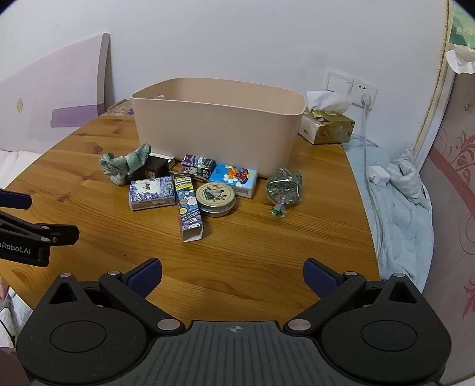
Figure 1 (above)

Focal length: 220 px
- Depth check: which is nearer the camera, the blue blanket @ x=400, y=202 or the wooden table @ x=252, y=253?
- The wooden table
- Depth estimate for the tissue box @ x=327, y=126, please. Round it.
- 0.46 m
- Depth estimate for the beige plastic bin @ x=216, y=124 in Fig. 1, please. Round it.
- 0.30 m
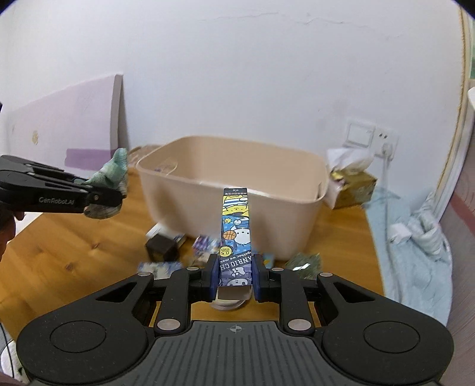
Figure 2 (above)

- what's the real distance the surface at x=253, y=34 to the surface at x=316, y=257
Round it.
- 0.59 m
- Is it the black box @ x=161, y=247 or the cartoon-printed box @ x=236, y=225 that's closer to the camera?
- The cartoon-printed box
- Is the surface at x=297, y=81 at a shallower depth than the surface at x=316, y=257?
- No
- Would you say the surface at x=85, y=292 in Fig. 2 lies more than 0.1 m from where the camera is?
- Yes
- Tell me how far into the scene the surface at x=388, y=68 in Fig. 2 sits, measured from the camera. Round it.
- 0.41 m
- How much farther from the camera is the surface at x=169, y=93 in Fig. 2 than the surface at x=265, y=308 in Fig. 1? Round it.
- 0.45 m
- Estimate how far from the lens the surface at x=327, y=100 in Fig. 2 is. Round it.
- 0.53 m
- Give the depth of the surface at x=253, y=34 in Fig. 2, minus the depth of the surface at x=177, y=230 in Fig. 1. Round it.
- 0.22 m
